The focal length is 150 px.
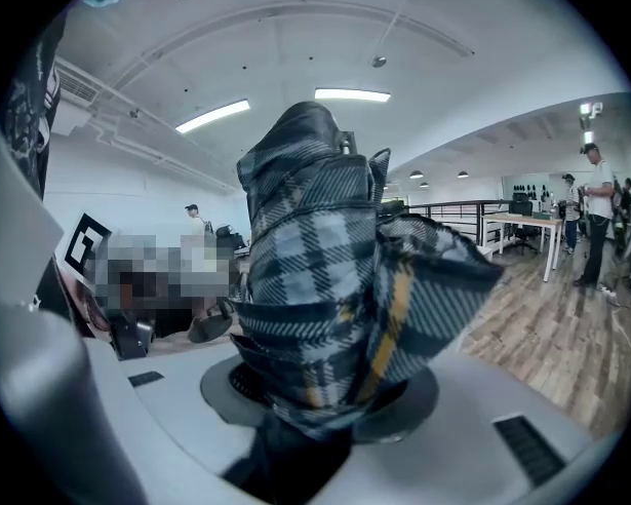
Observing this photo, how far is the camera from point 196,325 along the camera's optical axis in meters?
1.526

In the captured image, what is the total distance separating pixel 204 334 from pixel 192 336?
22.1cm

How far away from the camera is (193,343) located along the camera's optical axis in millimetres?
1395

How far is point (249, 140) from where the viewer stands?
4.399m

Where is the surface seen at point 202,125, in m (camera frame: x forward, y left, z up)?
(2.836, 2.954, 3.308)

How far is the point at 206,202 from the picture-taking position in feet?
15.485

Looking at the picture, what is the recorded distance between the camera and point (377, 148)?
5029 mm

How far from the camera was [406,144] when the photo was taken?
3612 millimetres

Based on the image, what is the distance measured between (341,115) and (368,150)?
2329 millimetres

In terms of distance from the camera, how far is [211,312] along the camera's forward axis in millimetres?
2157

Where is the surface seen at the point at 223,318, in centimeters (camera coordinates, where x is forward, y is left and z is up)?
(198.3, 135.4, -97.0)

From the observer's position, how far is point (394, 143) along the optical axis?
4.068m

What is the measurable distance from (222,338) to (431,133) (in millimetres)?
5652

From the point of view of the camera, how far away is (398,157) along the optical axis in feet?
13.814

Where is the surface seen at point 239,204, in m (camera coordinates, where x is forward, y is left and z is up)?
(6.736, 3.585, 2.252)
